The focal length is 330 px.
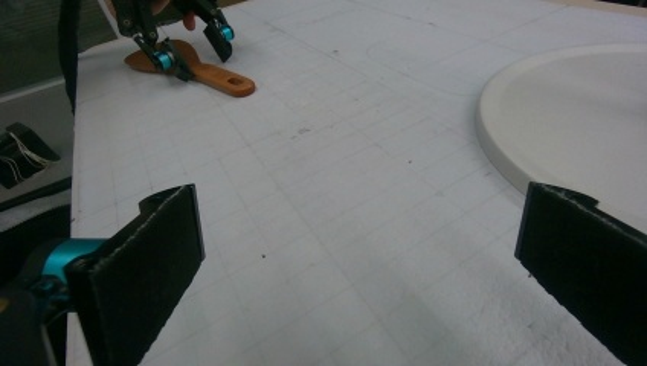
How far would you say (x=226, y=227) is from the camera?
0.612ft

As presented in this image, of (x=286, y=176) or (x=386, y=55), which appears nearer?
(x=286, y=176)

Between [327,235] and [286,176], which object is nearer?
[327,235]

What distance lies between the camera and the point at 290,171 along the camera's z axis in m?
0.215

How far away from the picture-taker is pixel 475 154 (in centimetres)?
20.2

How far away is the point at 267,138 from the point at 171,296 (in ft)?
0.586

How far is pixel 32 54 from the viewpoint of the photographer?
86.21 inches

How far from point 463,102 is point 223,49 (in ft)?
0.843

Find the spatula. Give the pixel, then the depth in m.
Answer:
[217,78], 0.318 m

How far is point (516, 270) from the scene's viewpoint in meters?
0.144

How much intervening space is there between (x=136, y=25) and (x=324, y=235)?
30.4 centimetres

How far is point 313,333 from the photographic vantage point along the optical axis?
137mm

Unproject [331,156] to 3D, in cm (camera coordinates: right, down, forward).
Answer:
(0.6, -1.7, 22.1)

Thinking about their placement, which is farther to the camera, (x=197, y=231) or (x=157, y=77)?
(x=157, y=77)

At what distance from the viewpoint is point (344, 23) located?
412 millimetres

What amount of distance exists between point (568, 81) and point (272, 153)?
212 mm

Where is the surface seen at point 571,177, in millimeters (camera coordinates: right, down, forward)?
(124, -2, 164)

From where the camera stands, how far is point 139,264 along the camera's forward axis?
0.067 metres
